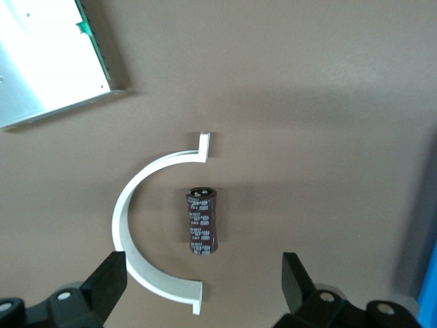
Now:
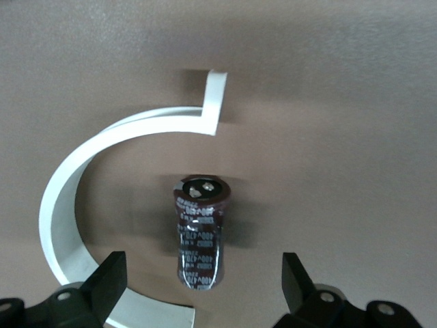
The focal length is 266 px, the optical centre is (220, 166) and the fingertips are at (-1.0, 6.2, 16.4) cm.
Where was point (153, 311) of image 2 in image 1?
[175, 283]
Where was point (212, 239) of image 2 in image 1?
[208, 219]
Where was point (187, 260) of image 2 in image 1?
[195, 235]
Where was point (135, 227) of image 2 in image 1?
[163, 221]
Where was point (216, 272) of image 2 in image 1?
[213, 241]
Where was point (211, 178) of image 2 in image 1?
[206, 188]
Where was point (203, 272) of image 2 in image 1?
[205, 242]
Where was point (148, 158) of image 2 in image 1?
[170, 179]
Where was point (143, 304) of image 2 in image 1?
[168, 279]
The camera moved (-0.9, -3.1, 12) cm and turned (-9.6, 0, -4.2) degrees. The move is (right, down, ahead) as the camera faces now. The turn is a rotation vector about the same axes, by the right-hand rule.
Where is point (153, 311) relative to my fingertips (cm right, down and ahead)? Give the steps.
Same point in image 1: (175, 283)
Lens distortion: small
Without the rotation = (175, 283) rotated by (9.6, 0, 4.2) degrees = (171, 230)
Disparity in y = 230 − 311 = -81 px
Pixels from centre = 230 − 166 = 64 px
Depth = (focal length × move down − pixels from centre × move ahead) / disparity = (266 × (-3.1) − 64 × 12) / (-81) = (-824.6 − 768) / (-81) = -1592.6 / (-81) = 19.7 cm
Right of the camera = (x − centre x) × depth / focal length = (153 − 220) × 19.7 / 266 = -5.0 cm
Down from the camera = (y − centre y) × depth / focal length = (311 − 166) × 19.7 / 266 = 10.7 cm
From the fingertips = (right, down, depth) − fingertips = (-5.0, 10.7, 19.7) − (-1.0, 6.2, 16.4) = (-4.0, 4.5, 3.3) cm
Between the fingers? no
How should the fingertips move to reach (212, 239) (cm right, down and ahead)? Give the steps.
Same point in image 1: (208, 219)
Lens distortion: small
Without the rotation = (208, 219) rotated by (9.6, 0, 4.2) degrees = (206, 173)
Disparity in y = 173 − 239 = -66 px
Pixels from centre = 173 − 166 = 7 px
Depth = (focal length × move down − pixels from centre × move ahead) / disparity = (266 × (-3.1) − 7 × 12) / (-66) = (-824.6 − 84) / (-66) = -908.6 / (-66) = 13.8 cm
Right of the camera = (x − centre x) × depth / focal length = (212 − 220) × 13.8 / 266 = -0.4 cm
Down from the camera = (y − centre y) × depth / focal length = (239 − 166) × 13.8 / 266 = 3.8 cm
From the fingertips = (right, down, depth) − fingertips = (-0.4, 3.8, 13.8) − (-1.0, 6.2, 16.4) = (0.6, -2.4, -2.6) cm
Between the fingers? no
